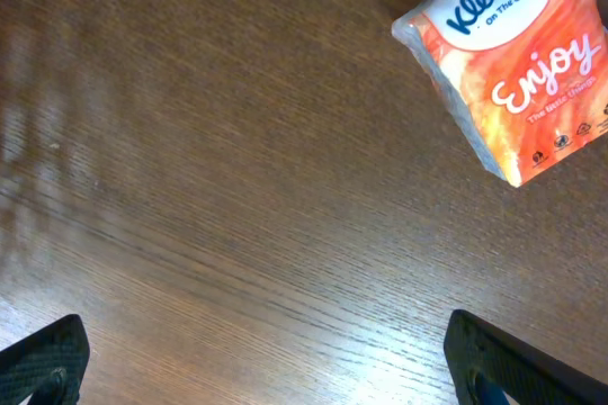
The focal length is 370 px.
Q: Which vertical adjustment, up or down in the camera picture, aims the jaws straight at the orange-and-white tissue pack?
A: up
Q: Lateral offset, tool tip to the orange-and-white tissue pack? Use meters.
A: 0.081 m right
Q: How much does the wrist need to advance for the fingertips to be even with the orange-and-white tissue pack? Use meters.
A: approx. 0.053 m
